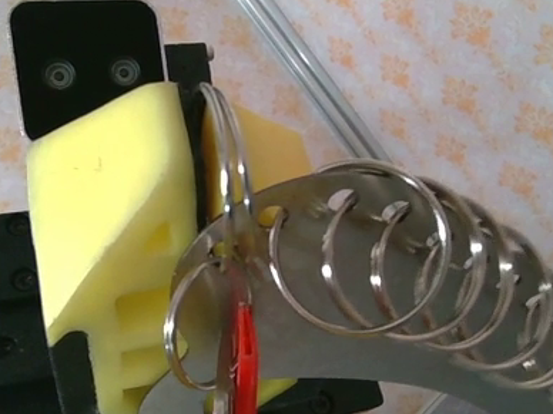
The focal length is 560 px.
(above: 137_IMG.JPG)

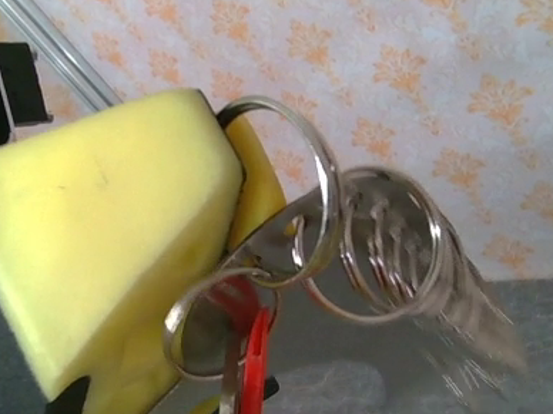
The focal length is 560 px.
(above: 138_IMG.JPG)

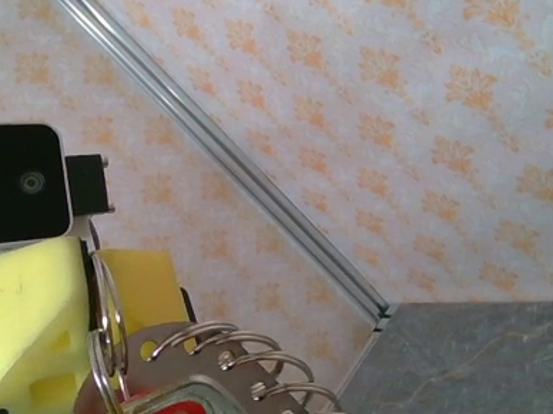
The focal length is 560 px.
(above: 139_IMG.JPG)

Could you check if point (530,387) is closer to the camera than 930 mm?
yep
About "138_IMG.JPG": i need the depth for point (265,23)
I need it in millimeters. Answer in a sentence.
The camera is 587 mm from point (265,23).
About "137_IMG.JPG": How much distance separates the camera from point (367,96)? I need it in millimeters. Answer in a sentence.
That's 798 mm.
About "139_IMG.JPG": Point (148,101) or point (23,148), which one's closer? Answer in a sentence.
Point (23,148) is closest.
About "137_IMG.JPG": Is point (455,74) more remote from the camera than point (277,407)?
yep
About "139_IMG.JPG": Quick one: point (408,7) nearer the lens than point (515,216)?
yep
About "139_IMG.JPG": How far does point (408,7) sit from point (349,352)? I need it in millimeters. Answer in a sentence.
They're about 613 mm apart.
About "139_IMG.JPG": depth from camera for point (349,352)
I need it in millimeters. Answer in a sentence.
Its depth is about 953 mm.
